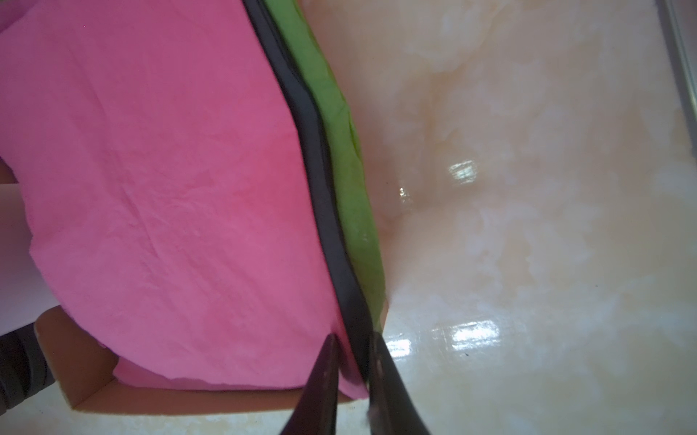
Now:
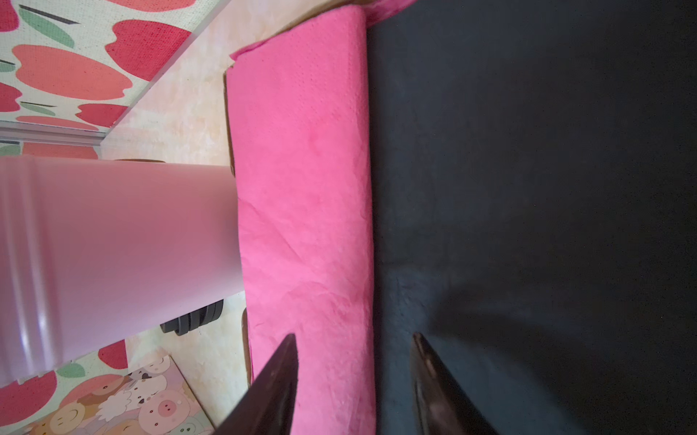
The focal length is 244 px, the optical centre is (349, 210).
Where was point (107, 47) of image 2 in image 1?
out of view
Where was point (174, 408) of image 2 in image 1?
out of view
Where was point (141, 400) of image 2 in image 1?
out of view
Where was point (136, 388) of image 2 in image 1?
out of view
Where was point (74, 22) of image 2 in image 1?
out of view
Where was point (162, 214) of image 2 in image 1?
out of view
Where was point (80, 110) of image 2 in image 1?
out of view
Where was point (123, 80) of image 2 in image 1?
out of view
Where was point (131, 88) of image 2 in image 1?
out of view
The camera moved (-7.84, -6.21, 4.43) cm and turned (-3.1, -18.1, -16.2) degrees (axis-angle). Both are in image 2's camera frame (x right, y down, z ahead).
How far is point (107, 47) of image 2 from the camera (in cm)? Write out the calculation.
Match in image 1: out of view, so can't triangulate
Estimated depth ≈ 35.0 cm
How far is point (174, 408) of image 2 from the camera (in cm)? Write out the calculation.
Match in image 1: out of view, so can't triangulate
Estimated depth ≈ 35.7 cm
